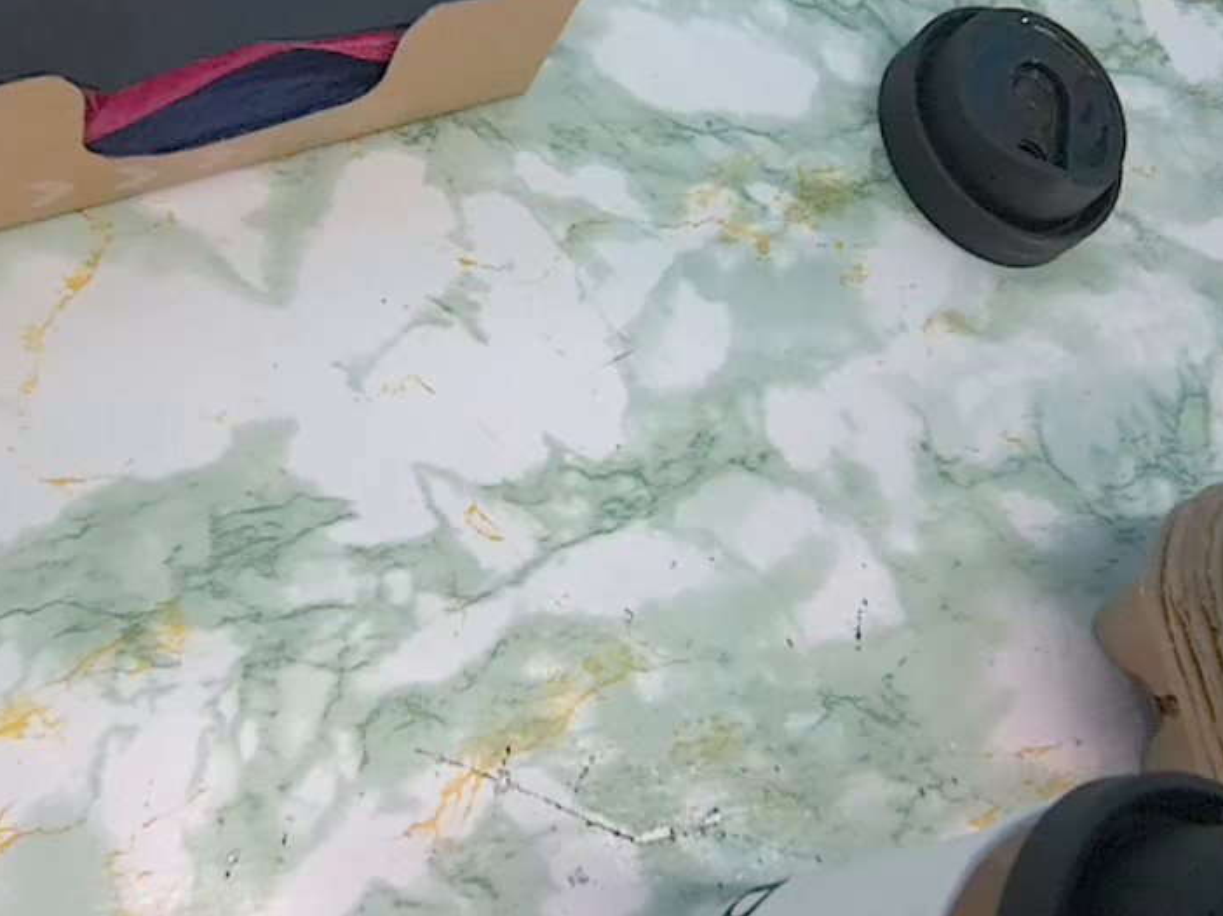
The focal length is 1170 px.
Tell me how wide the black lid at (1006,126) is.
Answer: 3.5 inches
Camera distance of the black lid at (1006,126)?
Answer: 15.4 inches
